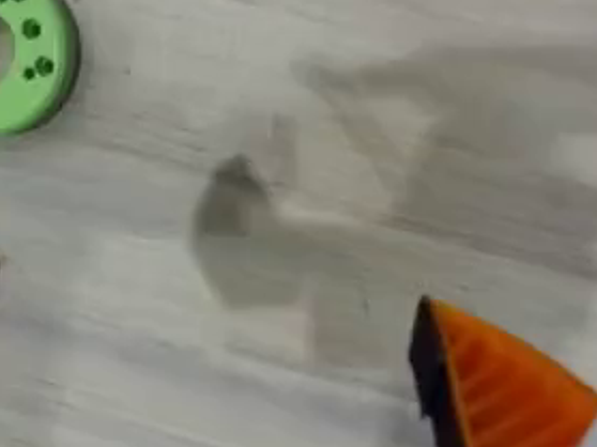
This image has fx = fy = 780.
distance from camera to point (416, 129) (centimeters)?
40.8 cm
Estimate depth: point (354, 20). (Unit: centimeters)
40.2 cm
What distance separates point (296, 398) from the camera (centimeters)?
42.9 cm
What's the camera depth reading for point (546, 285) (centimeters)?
41.6 cm
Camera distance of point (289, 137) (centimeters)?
41.1 cm
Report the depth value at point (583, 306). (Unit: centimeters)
41.7 cm
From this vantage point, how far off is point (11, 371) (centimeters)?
43.4 cm
